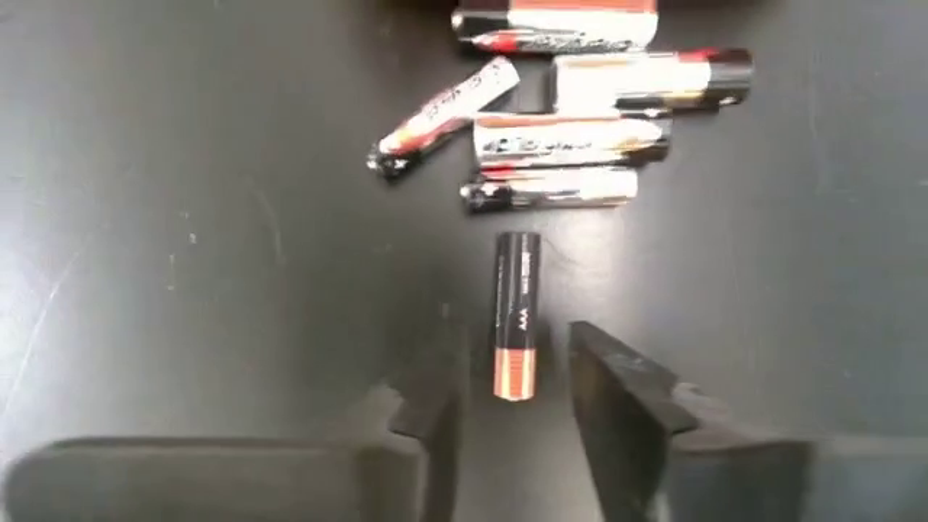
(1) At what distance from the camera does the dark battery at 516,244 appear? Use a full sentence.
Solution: The dark battery at 516,244 lies at roughly 11.7 cm from the camera.
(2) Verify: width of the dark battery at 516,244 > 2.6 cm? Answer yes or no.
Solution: no
